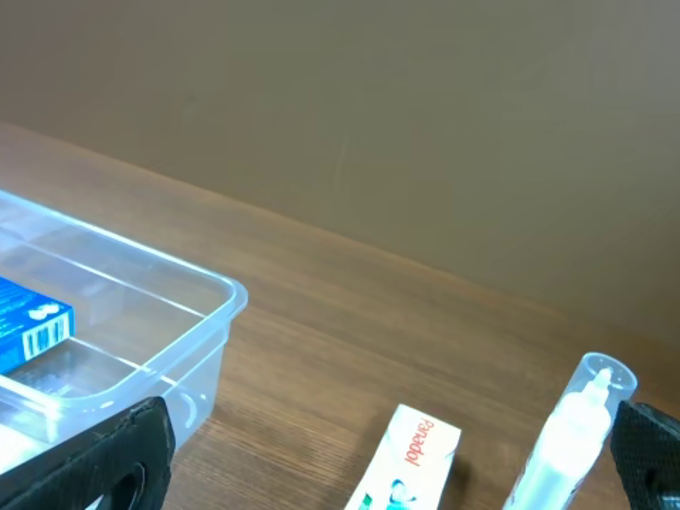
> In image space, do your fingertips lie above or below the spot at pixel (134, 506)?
The fingertips appear above the spot at pixel (134, 506) in the 2D image.
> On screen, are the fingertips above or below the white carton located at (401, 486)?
In the image, the fingertips are above the white carton located at (401, 486).
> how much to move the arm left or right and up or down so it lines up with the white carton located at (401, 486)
Centering the claw on the white carton located at (401, 486) means moving it 0.3 centimeters to the left and 17.4 centimeters down.
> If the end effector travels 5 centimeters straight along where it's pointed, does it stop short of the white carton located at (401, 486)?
yes
